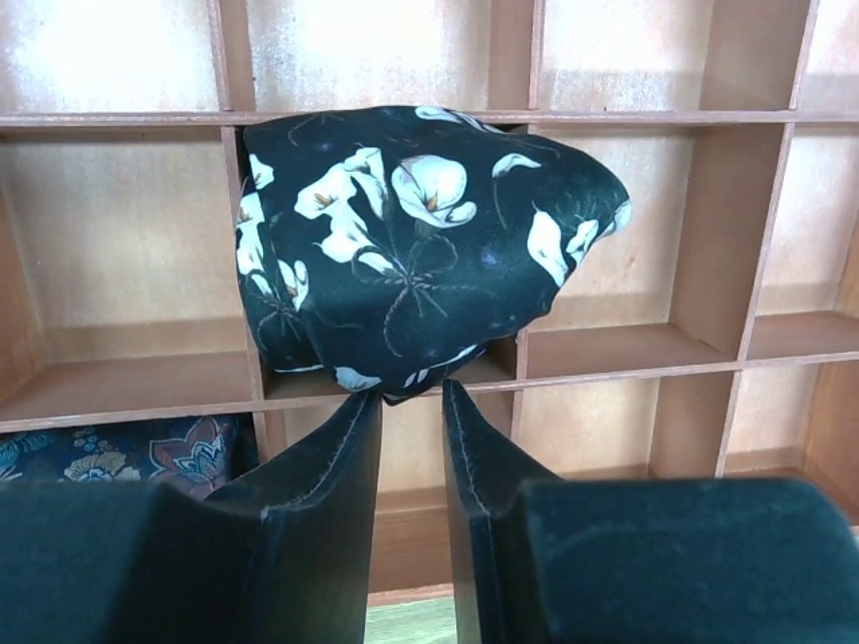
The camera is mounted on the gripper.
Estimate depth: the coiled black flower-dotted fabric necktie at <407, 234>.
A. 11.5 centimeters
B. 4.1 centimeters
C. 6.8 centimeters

A

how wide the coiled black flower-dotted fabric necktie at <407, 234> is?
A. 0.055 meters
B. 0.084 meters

B

